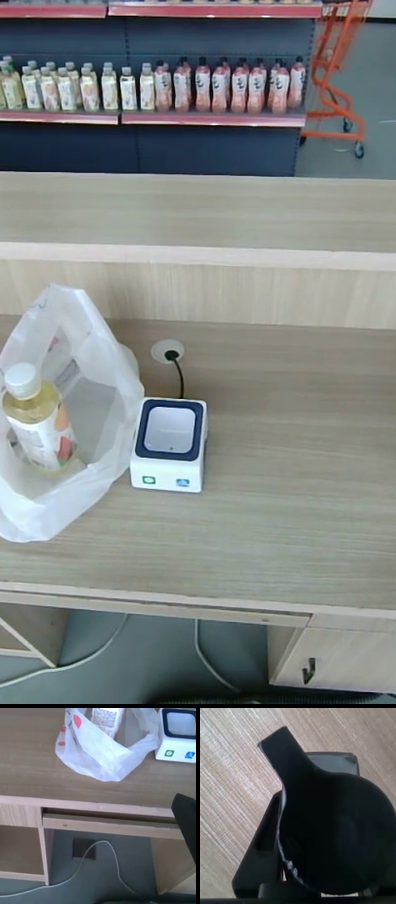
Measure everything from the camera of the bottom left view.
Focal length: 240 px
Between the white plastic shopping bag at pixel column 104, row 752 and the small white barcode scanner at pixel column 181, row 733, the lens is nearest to the white plastic shopping bag.
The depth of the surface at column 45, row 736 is 22 inches.
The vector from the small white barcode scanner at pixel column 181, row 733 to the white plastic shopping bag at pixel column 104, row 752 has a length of 8 inches.
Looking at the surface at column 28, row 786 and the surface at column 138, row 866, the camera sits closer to the surface at column 28, row 786.
